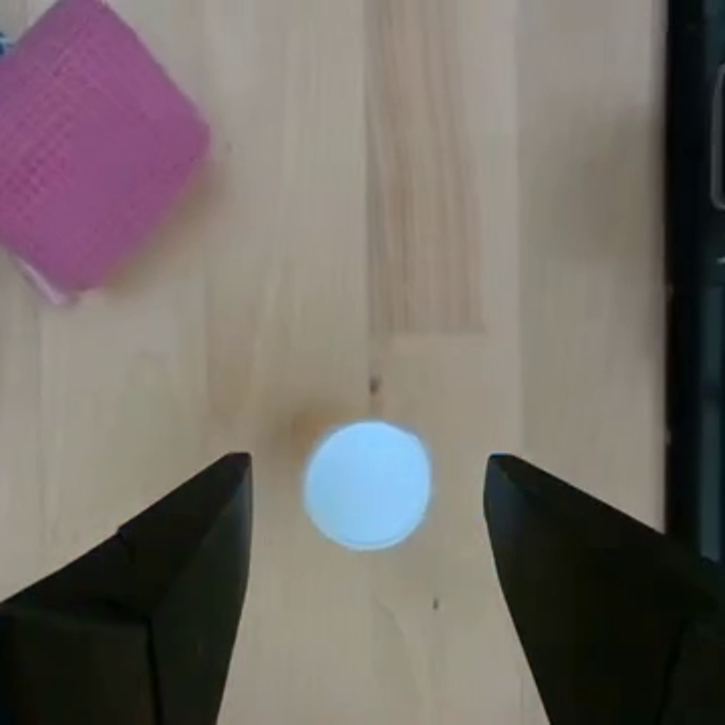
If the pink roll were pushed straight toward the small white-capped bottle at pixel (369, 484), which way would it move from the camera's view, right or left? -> right
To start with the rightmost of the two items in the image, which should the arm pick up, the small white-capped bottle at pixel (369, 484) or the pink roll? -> the small white-capped bottle
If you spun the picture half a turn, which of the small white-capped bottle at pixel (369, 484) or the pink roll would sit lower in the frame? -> the pink roll
